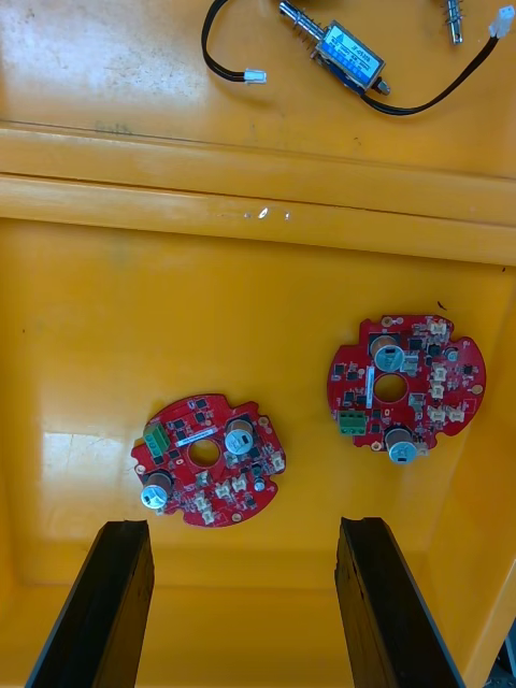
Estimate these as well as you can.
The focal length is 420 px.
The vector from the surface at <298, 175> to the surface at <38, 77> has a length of five inches.
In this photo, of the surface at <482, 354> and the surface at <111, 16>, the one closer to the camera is the surface at <111, 16>.
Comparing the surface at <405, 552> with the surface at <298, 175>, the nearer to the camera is the surface at <298, 175>.
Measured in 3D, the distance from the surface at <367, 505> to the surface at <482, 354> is five inches.
